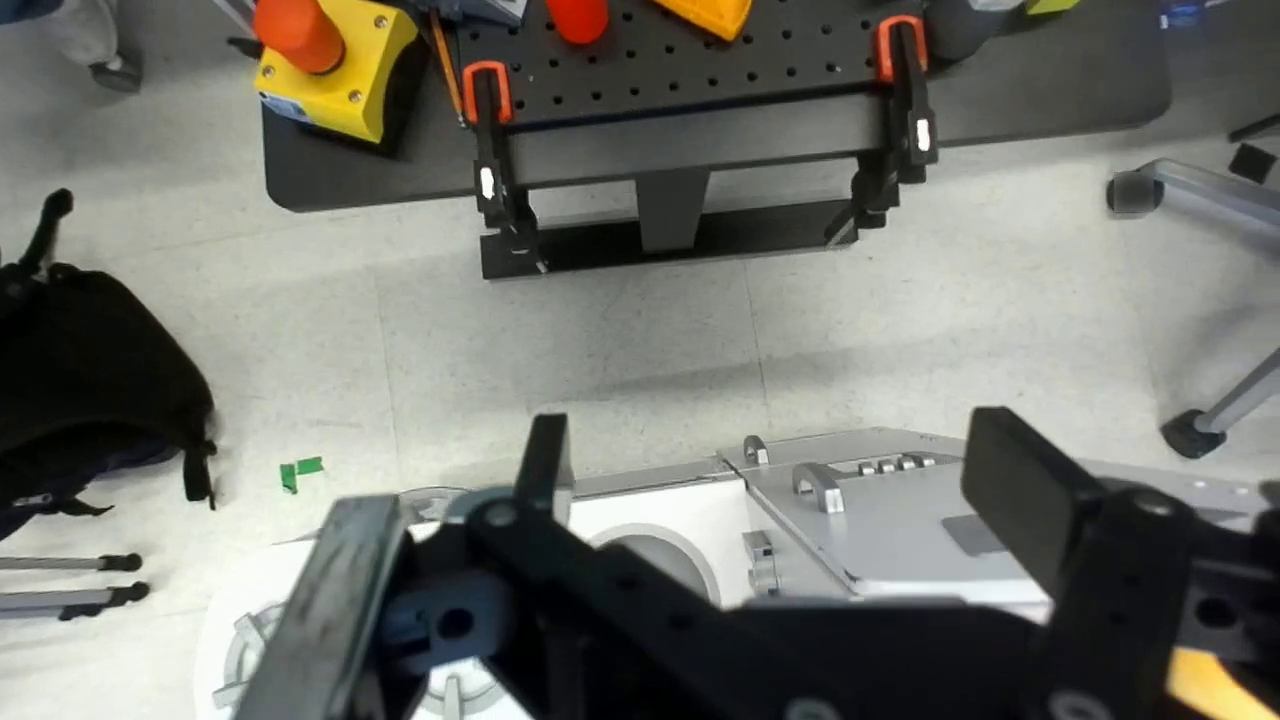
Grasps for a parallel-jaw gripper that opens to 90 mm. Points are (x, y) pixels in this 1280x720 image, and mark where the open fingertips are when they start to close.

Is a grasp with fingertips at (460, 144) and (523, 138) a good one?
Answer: Yes

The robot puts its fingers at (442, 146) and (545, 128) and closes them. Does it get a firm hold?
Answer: Yes

